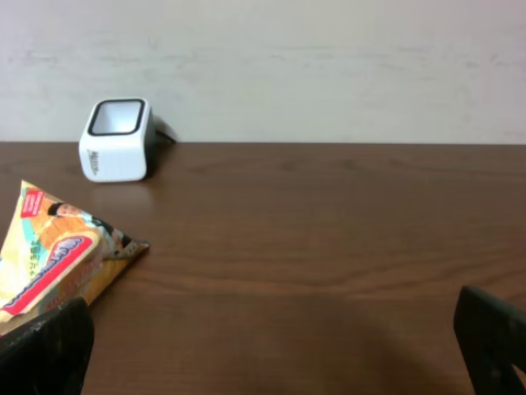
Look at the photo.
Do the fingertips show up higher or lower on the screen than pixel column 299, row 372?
The fingertips are higher in the picture.
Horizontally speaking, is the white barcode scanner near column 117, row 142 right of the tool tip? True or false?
False.
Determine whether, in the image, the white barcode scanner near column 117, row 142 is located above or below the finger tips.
In the image, the white barcode scanner near column 117, row 142 is above the finger tips.
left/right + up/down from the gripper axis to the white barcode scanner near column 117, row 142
Move 19.7 centimeters to the left and 5.7 centimeters down.
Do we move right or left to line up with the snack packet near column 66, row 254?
The answer is left.
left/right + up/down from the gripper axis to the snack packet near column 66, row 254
To line the gripper up with the snack packet near column 66, row 254 in its own frame, it should move 16.4 centimeters to the left and 9.1 centimeters down.
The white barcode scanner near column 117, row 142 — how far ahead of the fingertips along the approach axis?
Estimated 37.9 centimeters.
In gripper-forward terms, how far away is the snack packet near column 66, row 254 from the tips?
16.9 centimeters ahead.
